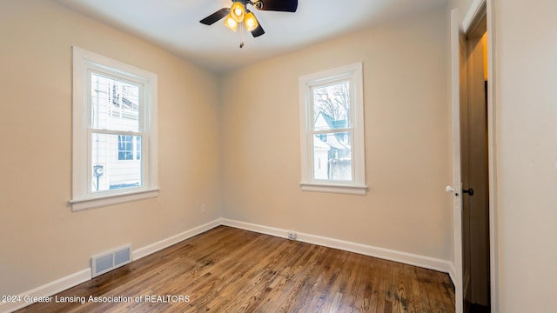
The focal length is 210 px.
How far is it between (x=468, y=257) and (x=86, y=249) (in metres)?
3.50

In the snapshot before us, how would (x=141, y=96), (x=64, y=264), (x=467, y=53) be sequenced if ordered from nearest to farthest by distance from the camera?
(x=467, y=53)
(x=64, y=264)
(x=141, y=96)

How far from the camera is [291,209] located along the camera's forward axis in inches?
118

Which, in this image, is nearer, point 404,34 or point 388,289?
point 388,289

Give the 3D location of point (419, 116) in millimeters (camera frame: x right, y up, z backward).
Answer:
(1509, 432, -2193)

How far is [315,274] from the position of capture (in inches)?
83.3

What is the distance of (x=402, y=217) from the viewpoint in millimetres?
2295

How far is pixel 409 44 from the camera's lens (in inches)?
88.2

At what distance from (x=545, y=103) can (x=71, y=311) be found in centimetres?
311

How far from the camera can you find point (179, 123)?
3.05 m

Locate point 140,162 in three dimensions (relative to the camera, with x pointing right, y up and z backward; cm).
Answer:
(-179, -7, -267)

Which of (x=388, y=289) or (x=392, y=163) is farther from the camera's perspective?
(x=392, y=163)

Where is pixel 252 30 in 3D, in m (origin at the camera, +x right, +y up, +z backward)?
(-0.25, 1.24, -2.02)

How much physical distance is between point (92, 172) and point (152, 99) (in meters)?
1.10

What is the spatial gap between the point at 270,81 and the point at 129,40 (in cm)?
182

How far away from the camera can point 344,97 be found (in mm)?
2711

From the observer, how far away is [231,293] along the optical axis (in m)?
1.84

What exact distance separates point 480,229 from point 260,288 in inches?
74.8

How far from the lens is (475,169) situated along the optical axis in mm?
1615

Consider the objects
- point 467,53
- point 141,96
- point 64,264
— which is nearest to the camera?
point 467,53

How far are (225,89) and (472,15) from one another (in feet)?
10.4

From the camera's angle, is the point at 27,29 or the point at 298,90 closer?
the point at 27,29

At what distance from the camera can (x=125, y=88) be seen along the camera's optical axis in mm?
2547
